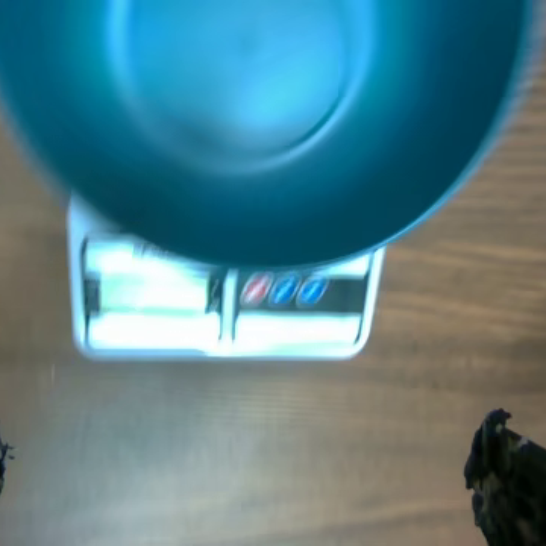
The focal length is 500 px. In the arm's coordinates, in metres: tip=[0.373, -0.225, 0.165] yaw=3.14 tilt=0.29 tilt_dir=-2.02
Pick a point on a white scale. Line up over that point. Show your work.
White scale: pixel (166, 305)
Going straight down, the gripper lands at: (202, 282)
Offset right in the image ~ -0.017 m
Offset up in the image ~ -0.011 m
Image right, in the arm's axes = (cos(yaw), sin(yaw)) = (cos(3.14), sin(3.14)) = (-1.000, 0.002)
Image up, in the arm's axes = (-sin(yaw), cos(yaw)) = (-0.002, -1.000)
Move = offset right * image right + offset up * image up = -0.017 * (-1.000, 0.002) + (-0.011) * (-0.002, -1.000) = (0.017, 0.011) m
Goal = tip + move = (0.373, -0.225) + (0.017, 0.011) = (0.390, -0.214) m
Distance to move = sqrt(0.017**2 + 0.011**2) = 0.02025 m
Lined up before the move (within 0.02 m)? 0.02025 >= 0.02, so no
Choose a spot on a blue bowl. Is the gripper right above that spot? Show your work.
Blue bowl: pixel (266, 128)
Going straight down, the gripper lands at: (202, 282)
Offset right in the image ~ 0.028 m
Offset up in the image ~ 0.072 m
Image right, in the arm's axes = (cos(yaw), sin(yaw)) = (cos(3.14), sin(3.14)) = (-1.000, 0.002)
Image up, in the arm's axes = (-sin(yaw), cos(yaw)) = (-0.002, -1.000)
Move = offset right * image right + offset up * image up = 0.028 * (-1.000, 0.002) + 0.072 * (-0.002, -1.000) = (-0.028, -0.072) m
Goal = tip + move = (0.373, -0.225) + (-0.028, -0.072) = (0.345, -0.297) m
Distance to move = sqrt((-0.028)**2 + (-0.072)**2) = 0.077 m
Lined up (within 0.02 m)? 0.077 >= 0.02, so no
